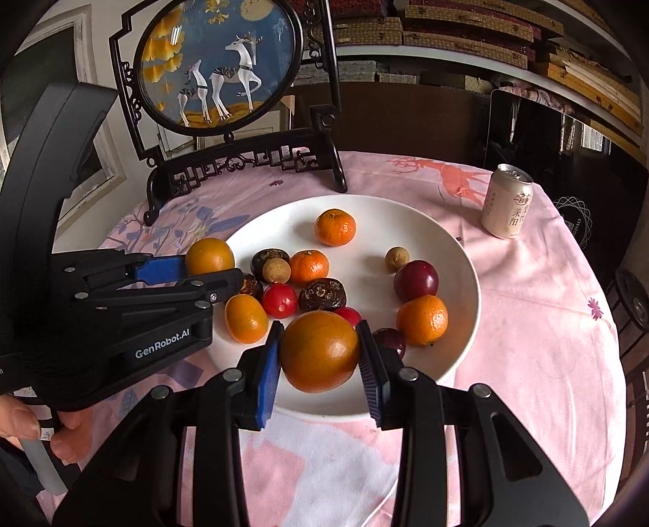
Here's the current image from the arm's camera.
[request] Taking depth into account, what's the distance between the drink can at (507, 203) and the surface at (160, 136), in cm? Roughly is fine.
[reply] 151 cm
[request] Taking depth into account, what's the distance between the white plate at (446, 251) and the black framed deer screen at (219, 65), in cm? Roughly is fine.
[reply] 43 cm
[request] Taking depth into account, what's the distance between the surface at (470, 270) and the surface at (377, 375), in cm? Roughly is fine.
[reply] 17 cm
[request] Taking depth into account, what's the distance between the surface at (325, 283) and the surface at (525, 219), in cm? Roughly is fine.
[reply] 34 cm
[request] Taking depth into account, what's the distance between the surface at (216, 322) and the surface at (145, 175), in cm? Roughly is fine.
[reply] 133 cm
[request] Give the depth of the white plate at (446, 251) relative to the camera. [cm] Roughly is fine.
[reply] 23 cm
